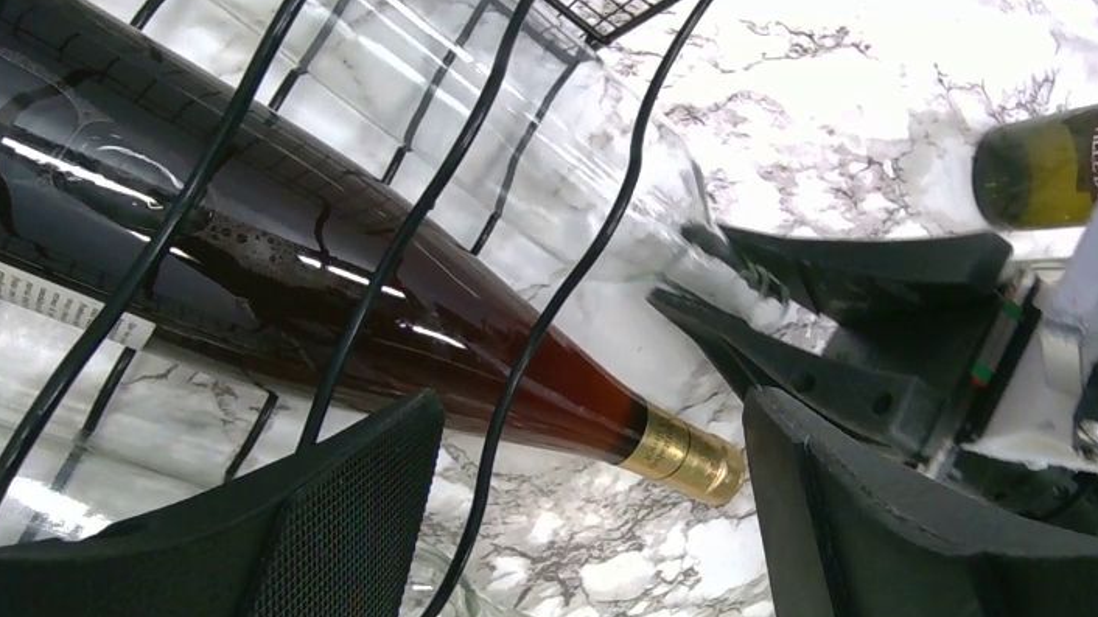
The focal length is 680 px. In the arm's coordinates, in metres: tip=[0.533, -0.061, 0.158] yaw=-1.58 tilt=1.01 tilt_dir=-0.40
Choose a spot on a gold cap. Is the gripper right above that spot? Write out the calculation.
Gold cap: at (683, 457)
Spot straight below the gripper: (475, 382)
Gap right in the image: about 0.091 m
Gap up in the image: about -0.034 m
Image right, in the arm's axes = (cos(yaw), sin(yaw)) = (cos(-1.58), sin(-1.58)) = (-0.009, -1.000)
Image up, in the arm's axes = (-sin(yaw), cos(yaw)) = (1.000, -0.009)
Move = gap right * image right + gap up * image up = 0.091 * (-0.009, -1.000) + (-0.034) * (1.000, -0.009) = (-0.035, -0.091) m
Target = tip + move = (0.533, -0.061) + (-0.035, -0.091) = (0.498, -0.152) m
Length of the move = sqrt((-0.035)^2 + (-0.091)^2) = 0.097 m
Lined up (within 0.02 m)? 0.097 >= 0.02, so no
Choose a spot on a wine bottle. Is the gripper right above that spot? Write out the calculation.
Wine bottle: at (87, 111)
Spot straight below the gripper: (475, 382)
Gap right in the image: about -0.097 m
Gap up in the image: about 0.063 m
Image right, in the arm's axes = (cos(yaw), sin(yaw)) = (cos(-1.58), sin(-1.58)) = (-0.009, -1.000)
Image up, in the arm's axes = (-sin(yaw), cos(yaw)) = (1.000, -0.009)
Move = gap right * image right + gap up * image up = -0.097 * (-0.009, -1.000) + 0.063 * (1.000, -0.009) = (0.064, 0.096) m
Target = tip + move = (0.533, -0.061) + (0.064, 0.096) = (0.597, 0.035) m
Length of the move = sqrt(0.064^2 + 0.096^2) = 0.115 m
Lined up (within 0.02 m)? 0.115 >= 0.02, so no
